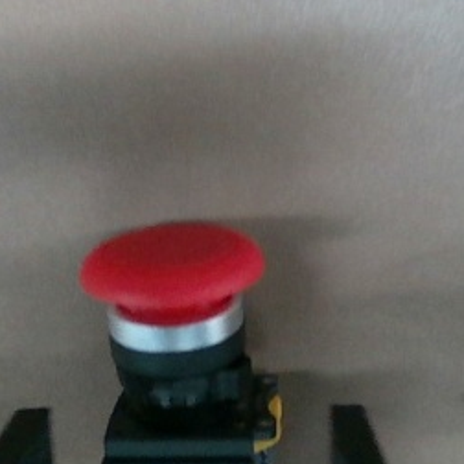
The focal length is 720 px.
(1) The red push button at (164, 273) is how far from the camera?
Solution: It's 144 mm away.
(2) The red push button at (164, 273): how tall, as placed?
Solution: It stands 28 mm high.
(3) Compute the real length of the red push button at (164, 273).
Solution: Roughly 37 mm.
